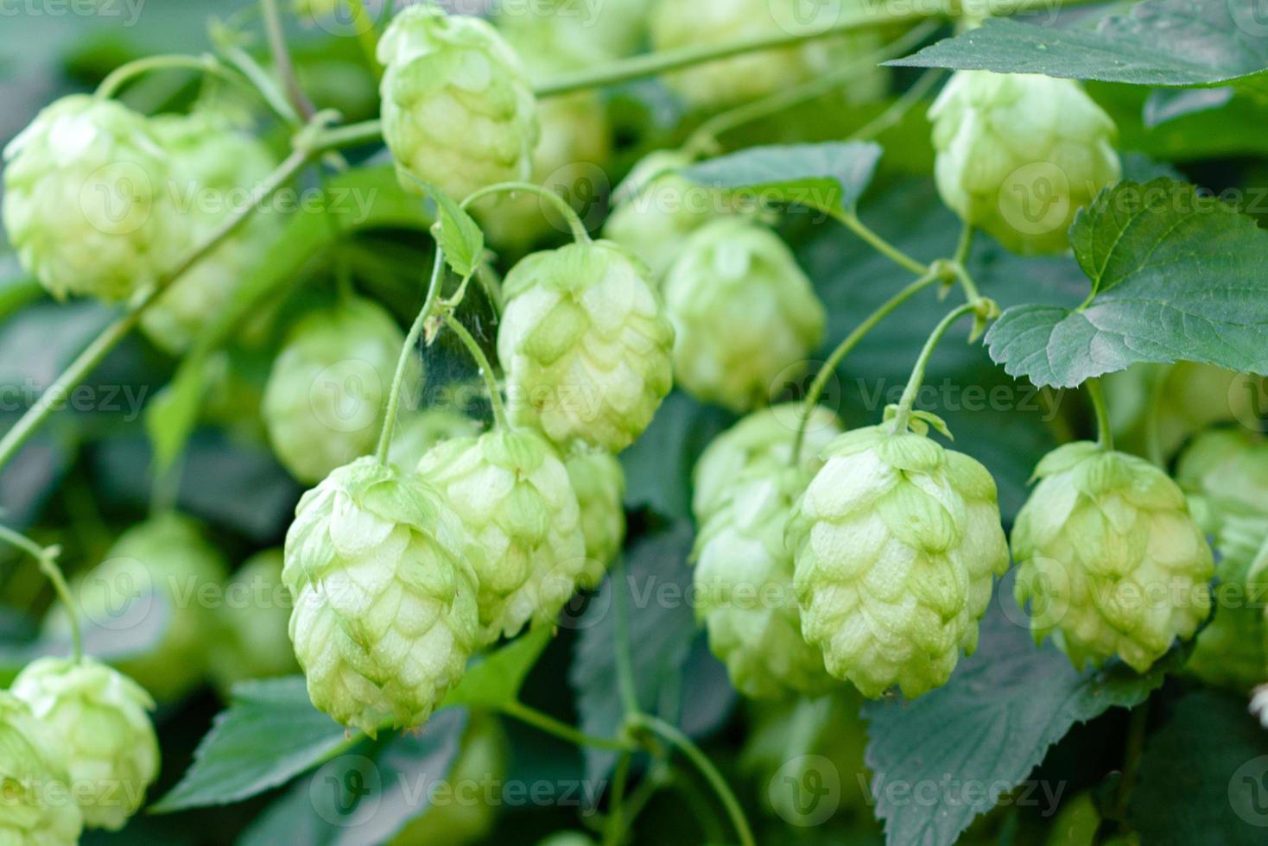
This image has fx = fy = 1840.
Prompt: What's the camera depth reading for the curved stem located at (405,358), in metres?
Response: The camera sees the curved stem located at (405,358) at a depth of 0.257 metres.

Prompt: what depth is the hop cone located at (378,596) at
In metres, please.
Response: The range from the camera to the hop cone located at (378,596) is 0.244 metres.

Prompt: Guess how far the green hop cone located at (896,558) is from the lens. In metres, please.
Response: The picture puts the green hop cone located at (896,558) at a depth of 0.248 metres.

Prompt: Am I right that point (669,630) is closer to the camera than point (1038,165), or not? True or false?
Response: False.

Prompt: For point (377,362) and point (909,479), which is farther from the camera?
Response: Ranking point (377,362) and point (909,479) by depth, the farther comes out as point (377,362).

